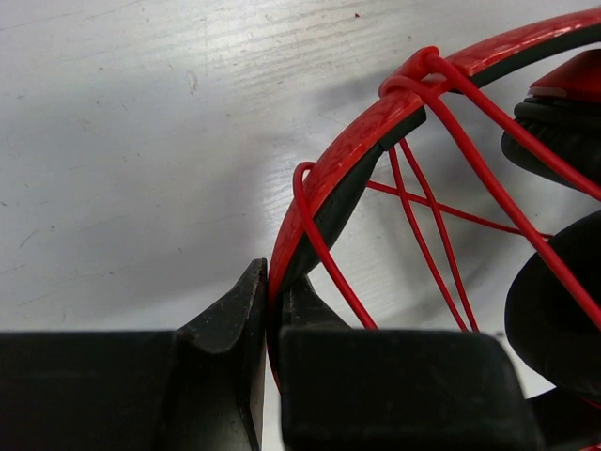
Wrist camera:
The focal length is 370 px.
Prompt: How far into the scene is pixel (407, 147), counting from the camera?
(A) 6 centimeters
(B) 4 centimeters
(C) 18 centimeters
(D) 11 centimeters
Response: (C) 18 centimeters

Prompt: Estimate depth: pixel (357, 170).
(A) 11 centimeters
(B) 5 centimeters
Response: (A) 11 centimeters

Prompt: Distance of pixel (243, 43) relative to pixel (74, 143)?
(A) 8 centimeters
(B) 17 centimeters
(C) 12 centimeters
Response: (A) 8 centimeters

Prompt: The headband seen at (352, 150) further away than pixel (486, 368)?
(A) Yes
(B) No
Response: (A) Yes

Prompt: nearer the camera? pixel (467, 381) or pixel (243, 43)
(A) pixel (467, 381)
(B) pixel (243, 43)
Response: (A) pixel (467, 381)

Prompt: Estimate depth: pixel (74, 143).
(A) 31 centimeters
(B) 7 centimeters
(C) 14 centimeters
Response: (C) 14 centimeters

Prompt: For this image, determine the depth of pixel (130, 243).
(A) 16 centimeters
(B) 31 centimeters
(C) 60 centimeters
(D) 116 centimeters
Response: (A) 16 centimeters

